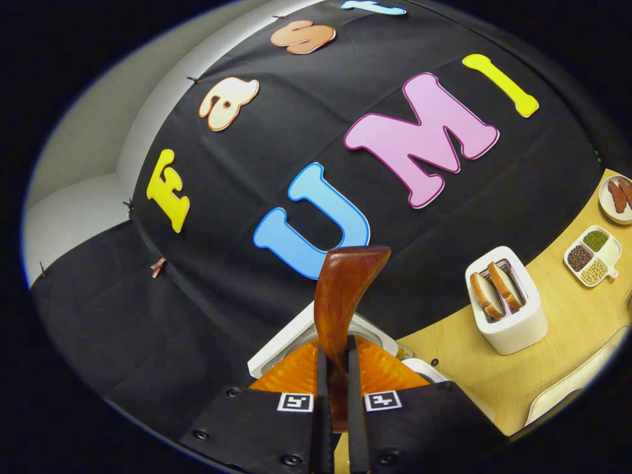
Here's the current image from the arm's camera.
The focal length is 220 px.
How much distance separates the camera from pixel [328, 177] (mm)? approximately 539 mm
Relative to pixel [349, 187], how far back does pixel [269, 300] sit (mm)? approximately 164 mm
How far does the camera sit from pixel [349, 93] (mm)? approximately 438 mm
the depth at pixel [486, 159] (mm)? approximately 380 mm
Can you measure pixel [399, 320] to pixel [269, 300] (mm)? approximately 449 mm
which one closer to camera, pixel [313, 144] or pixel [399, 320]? pixel [313, 144]
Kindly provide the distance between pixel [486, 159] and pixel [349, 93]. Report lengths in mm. approximately 412 mm
